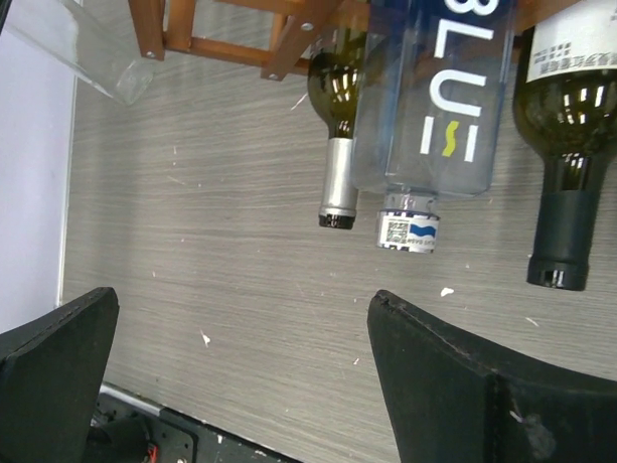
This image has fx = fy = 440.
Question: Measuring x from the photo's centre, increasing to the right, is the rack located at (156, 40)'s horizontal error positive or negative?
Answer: negative

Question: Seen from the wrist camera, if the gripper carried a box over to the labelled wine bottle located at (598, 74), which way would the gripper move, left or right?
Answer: right

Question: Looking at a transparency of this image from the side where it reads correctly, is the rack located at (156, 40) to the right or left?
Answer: left

